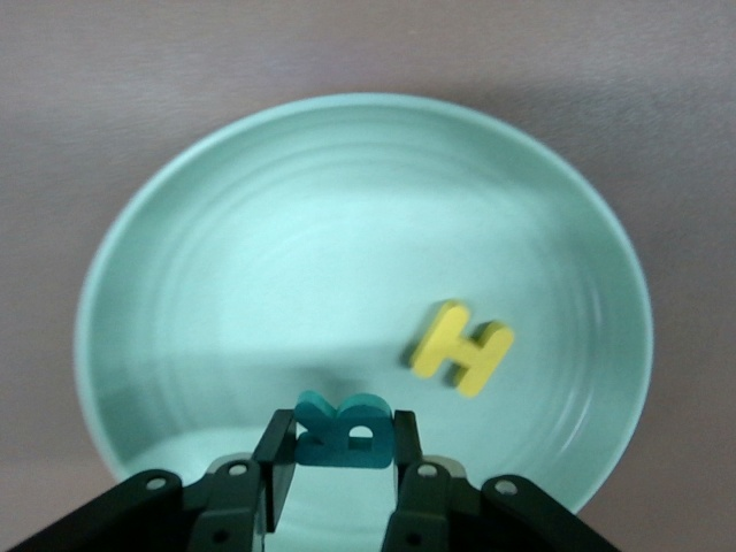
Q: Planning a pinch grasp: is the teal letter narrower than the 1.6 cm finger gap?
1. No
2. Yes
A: 1.
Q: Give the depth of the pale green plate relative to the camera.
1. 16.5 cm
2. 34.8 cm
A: 1.
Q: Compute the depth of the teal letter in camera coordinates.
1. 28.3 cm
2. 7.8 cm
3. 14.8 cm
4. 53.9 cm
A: 3.
